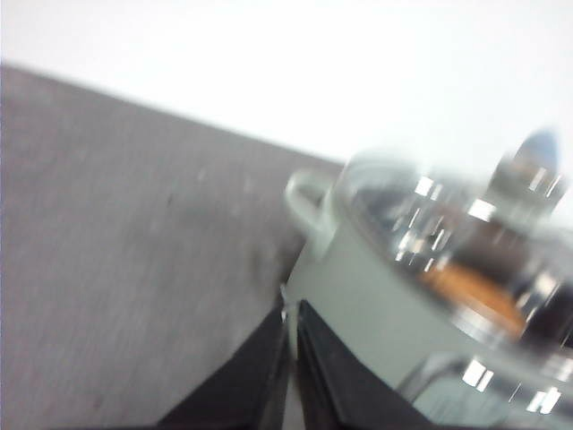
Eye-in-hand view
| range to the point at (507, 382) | 8 inches. |
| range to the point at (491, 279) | 13 inches. |
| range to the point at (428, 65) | 28 inches. |
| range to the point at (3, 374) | 9 inches. |
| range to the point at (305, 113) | 29 inches. |
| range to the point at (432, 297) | 9 inches. |
